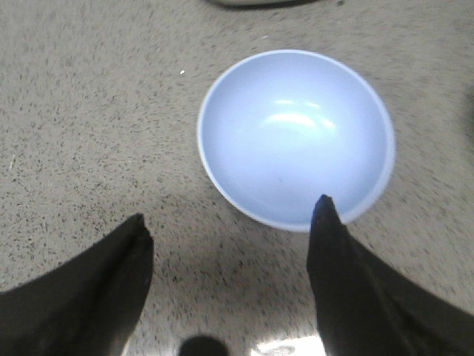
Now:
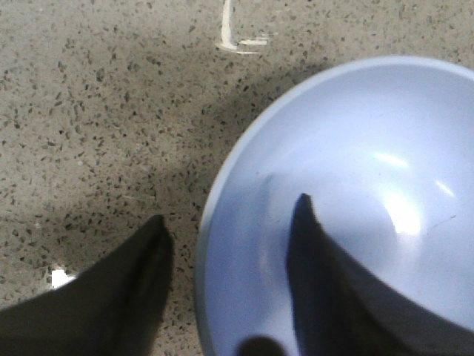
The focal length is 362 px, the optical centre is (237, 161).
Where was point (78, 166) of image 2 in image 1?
[147, 132]
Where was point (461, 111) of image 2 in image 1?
[316, 69]
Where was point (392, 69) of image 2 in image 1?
[277, 54]
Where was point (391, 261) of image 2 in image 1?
[314, 161]
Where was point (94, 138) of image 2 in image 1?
[154, 119]
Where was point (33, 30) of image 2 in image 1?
[125, 76]
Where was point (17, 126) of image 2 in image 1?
[119, 117]
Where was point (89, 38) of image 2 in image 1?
[150, 76]
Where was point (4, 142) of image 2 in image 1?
[113, 125]
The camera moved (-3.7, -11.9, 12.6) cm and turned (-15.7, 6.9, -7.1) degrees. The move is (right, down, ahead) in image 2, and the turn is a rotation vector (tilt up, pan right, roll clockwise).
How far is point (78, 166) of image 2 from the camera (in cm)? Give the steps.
Match in image 1: (147, 132)
Lens distortion: small
Without the rotation = (147, 132) rotated by (15.7, -6.9, 7.1) degrees = (102, 9)
Parallax in y = 9 - 166 = -157 px
Pixels from centre = 9 - 161 = -152 px
Depth = (focal length · move down - pixels from centre · move ahead) / parallax = (362 · (-11.9) - (-152) · 12.6) / (-157) = (-4307.8 - (-1915.2)) / (-157) = -2392.6 / (-157) = 15.2 cm
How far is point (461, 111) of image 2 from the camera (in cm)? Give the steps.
Match in image 1: (316, 69)
Lens distortion: small
Without the rotation = (316, 69) rotated by (15.7, -6.9, 7.1) degrees = (296, -35)
Parallax in x = 296 - 461 = -165 px
Pixels from centre = 296 - 237 = 59 px
Depth = (focal length · move right - pixels from centre · move ahead) / parallax = (362 · (-3.7) - 59 · 12.6) / (-165) = (-1339.4 - 743.4) / (-165) = -2082.8 / (-165) = 12.6 cm
